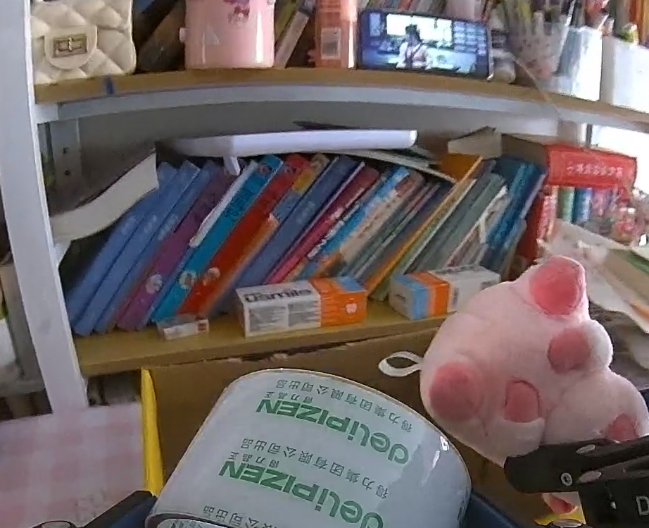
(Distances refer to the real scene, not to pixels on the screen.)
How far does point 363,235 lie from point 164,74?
312 millimetres

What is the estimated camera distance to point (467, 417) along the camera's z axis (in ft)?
0.610

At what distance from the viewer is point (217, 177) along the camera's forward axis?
579 mm

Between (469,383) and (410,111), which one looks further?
(410,111)

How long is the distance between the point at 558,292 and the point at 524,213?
568 mm

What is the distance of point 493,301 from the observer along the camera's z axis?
0.676ft

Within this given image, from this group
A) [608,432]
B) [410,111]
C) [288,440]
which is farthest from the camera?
[410,111]

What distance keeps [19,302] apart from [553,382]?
1.810 ft

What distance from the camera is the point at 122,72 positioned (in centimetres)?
45.1

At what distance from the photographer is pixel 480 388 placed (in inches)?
7.32

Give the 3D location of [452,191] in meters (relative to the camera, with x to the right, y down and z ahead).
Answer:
(0.162, -0.096, 0.655)

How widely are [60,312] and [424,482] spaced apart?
1.514 ft

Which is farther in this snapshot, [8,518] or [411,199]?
[411,199]

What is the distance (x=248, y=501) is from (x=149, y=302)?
526mm

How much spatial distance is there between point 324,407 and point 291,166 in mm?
511

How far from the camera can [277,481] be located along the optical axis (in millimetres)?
98

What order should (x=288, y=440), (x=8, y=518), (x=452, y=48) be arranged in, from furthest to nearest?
(x=452, y=48)
(x=8, y=518)
(x=288, y=440)

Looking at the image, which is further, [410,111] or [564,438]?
[410,111]

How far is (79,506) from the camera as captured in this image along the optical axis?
1.196 feet

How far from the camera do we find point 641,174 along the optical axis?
2.706 ft

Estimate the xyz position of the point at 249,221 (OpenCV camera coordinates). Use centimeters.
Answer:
(-8.5, -5.0, 60.1)

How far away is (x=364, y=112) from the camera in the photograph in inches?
30.17

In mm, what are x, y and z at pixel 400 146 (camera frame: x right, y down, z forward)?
(78, -124, 538)
